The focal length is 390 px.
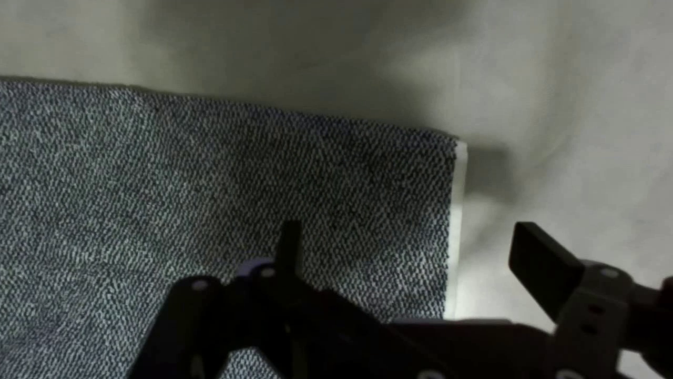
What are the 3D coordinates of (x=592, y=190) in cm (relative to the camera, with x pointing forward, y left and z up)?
(22.3, -14.8, 0.1)

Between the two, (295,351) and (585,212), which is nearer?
(295,351)

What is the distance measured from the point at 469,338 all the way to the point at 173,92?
22.8 centimetres

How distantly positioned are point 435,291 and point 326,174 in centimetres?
9.3

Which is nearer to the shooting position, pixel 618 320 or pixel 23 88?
pixel 618 320

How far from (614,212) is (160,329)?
242mm

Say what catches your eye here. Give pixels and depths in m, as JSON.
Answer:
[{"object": "towel", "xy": [315, 185], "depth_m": 0.224}, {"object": "bare table", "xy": [526, 79], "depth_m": 0.224}]

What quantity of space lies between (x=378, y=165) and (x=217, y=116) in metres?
0.10

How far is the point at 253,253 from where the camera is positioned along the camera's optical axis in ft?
0.76

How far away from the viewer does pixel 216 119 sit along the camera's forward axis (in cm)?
23.0

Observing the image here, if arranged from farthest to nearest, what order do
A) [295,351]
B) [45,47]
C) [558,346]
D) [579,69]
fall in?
[45,47]
[579,69]
[295,351]
[558,346]

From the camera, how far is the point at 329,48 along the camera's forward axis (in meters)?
0.23

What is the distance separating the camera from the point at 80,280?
24.2 centimetres

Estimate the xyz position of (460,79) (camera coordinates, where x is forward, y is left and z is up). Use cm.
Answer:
(22.8, -7.3, 6.6)

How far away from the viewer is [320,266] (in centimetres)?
22.7

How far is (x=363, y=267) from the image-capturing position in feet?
0.74

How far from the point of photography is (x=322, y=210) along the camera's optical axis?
22.5cm

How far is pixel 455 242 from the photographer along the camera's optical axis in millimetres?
226
